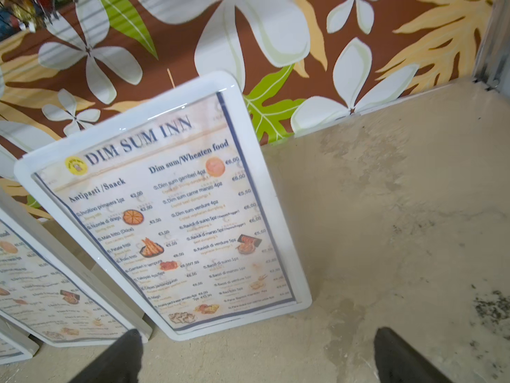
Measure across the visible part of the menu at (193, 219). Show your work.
True size ~ 14.1 cm
Opposite edges: (104, 252), (257, 196)
Apparent size = sqrt((257 - 104)**2 + (252 - 196)**2) = 163 px
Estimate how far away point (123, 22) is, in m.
0.340
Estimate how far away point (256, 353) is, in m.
0.242
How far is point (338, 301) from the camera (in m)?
0.246
